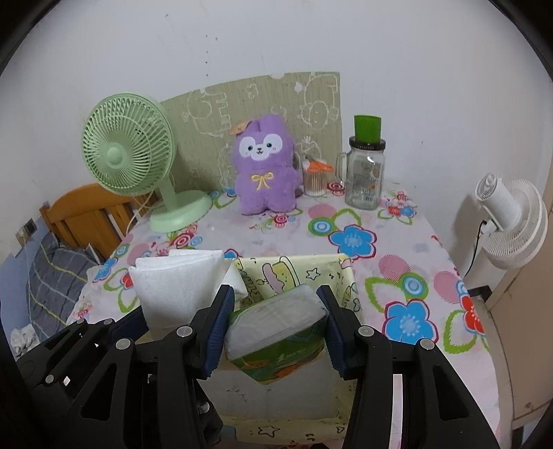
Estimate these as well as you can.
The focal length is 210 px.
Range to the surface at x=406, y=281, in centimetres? Approx. 25.8 centimetres
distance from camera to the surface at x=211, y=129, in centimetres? Approx. 46.5 centimetres
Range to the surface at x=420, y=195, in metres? Approx. 0.511 metres
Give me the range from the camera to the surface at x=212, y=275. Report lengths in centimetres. Approx. 12.1 centimetres
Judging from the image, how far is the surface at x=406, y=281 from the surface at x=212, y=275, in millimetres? Approx. 266 millimetres
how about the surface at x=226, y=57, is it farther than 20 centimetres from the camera Yes
